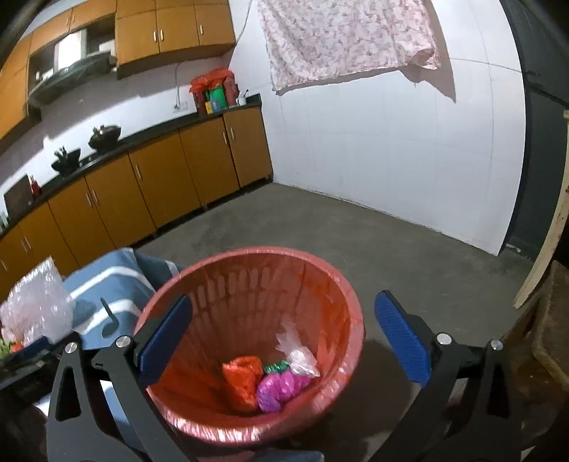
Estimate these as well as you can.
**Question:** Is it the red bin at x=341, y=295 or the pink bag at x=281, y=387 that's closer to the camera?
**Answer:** the red bin

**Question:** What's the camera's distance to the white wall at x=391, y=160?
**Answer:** roughly 42.5 inches

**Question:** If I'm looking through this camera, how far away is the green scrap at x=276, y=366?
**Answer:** roughly 14.8 inches

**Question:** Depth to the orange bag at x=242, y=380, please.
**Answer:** roughly 12.1 inches

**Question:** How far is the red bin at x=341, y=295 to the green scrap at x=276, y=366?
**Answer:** roughly 9.7 inches

